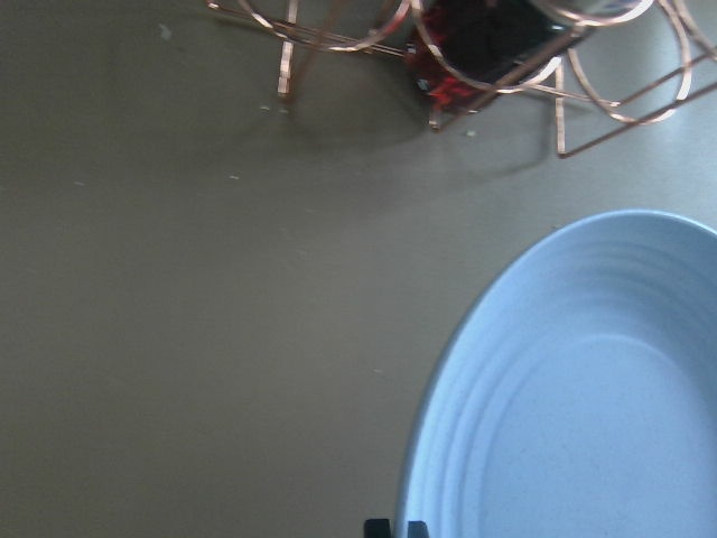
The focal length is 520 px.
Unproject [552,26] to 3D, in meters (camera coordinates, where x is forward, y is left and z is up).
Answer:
(0.206, -0.077, 0.097)

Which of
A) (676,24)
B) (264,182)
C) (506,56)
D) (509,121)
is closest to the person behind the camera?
(506,56)

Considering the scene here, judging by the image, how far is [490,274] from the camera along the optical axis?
0.305m

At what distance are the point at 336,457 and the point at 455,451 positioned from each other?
0.099 metres

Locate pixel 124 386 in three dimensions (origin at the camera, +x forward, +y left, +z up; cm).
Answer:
(23.0, 10.3, -5.0)

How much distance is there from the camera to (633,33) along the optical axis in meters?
0.372

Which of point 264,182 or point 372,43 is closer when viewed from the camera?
point 264,182

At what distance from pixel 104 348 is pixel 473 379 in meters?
0.160

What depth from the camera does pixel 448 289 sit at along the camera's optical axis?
11.60 inches

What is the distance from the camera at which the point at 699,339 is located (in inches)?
8.75

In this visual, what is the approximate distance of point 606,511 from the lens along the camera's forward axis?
203 mm

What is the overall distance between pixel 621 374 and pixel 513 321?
6.6 cm

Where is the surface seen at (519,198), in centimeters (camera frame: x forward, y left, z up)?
(31.9, -9.8, 4.5)

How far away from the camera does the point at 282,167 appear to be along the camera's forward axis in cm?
27.0

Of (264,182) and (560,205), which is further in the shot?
(560,205)

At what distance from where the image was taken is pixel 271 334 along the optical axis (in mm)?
257

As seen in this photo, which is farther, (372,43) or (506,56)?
(372,43)

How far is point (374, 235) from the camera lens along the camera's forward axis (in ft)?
0.929

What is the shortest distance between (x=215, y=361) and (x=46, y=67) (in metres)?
0.156

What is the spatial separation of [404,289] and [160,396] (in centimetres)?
13.3

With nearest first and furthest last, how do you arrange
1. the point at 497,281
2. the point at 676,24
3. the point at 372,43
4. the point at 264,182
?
the point at 497,281 < the point at 264,182 < the point at 372,43 < the point at 676,24

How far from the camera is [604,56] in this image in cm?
35.9

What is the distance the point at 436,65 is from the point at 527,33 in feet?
0.191
